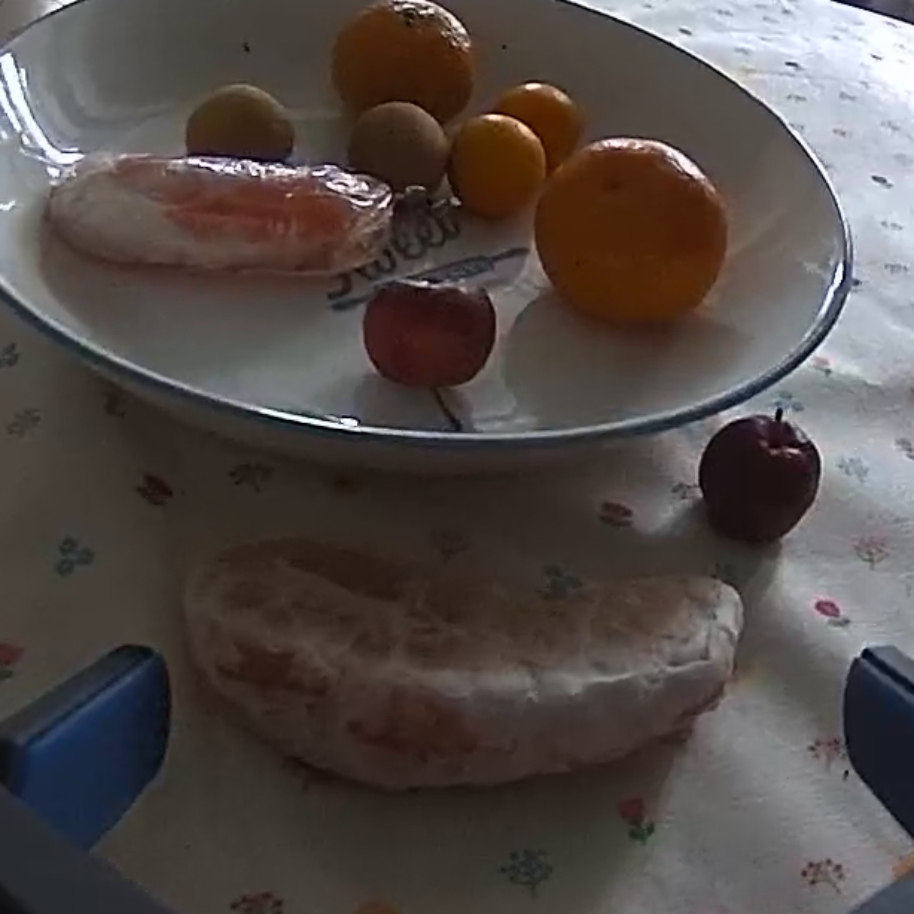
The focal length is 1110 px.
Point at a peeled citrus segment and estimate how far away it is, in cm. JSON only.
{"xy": [381, 675], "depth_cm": 15.1}
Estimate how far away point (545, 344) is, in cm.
24.0
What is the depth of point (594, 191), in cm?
23.4
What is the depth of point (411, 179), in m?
0.26
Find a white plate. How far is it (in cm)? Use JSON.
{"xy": [258, 359], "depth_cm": 22.0}
